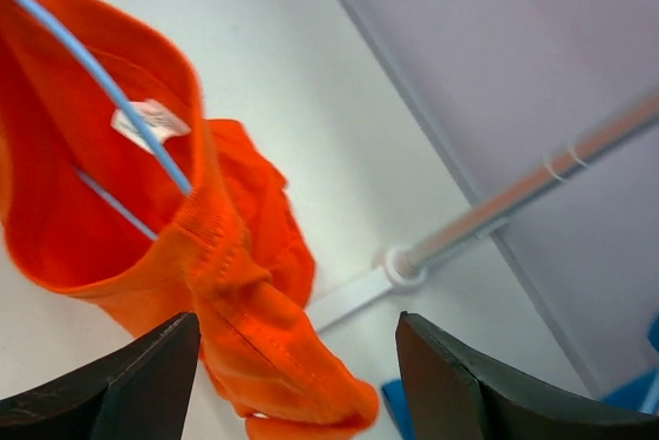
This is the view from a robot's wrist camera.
The distance separating the white label @ (x=161, y=119) from the fingertips is 11.0cm.
